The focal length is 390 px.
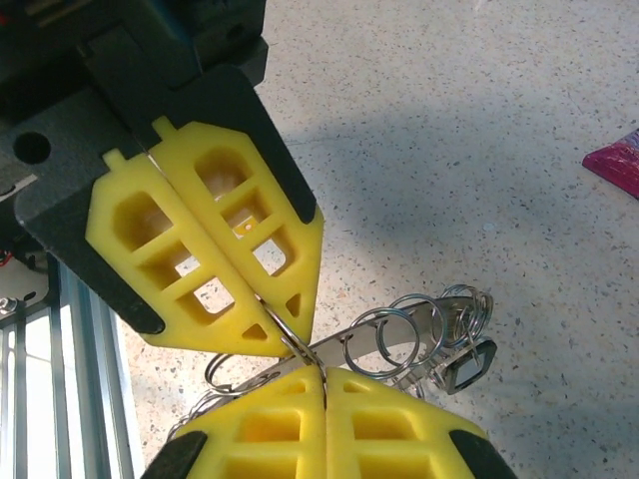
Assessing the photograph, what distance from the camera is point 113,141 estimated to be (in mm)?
77

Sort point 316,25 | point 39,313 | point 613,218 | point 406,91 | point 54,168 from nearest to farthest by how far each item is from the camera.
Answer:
point 54,168
point 613,218
point 39,313
point 406,91
point 316,25

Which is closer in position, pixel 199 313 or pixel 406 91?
pixel 199 313

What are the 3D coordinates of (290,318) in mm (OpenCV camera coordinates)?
(-8, 19, 99)

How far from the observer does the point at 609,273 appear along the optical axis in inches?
9.92

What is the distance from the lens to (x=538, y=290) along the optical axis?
25.5 cm

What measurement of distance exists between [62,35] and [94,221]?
0.113 ft

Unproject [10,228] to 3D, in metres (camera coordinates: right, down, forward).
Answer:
(-0.267, -0.013, 0.333)

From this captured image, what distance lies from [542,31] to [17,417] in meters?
0.558

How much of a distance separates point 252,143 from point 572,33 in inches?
16.63

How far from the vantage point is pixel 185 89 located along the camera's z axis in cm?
7.9

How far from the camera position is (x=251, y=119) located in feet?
0.279

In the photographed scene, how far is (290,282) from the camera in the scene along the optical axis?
97mm

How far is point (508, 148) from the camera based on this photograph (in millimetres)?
317

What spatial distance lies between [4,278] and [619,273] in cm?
47.3

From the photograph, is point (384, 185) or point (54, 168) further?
point (384, 185)

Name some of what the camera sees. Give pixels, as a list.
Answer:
- keyring [399, 344]

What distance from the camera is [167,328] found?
87 millimetres
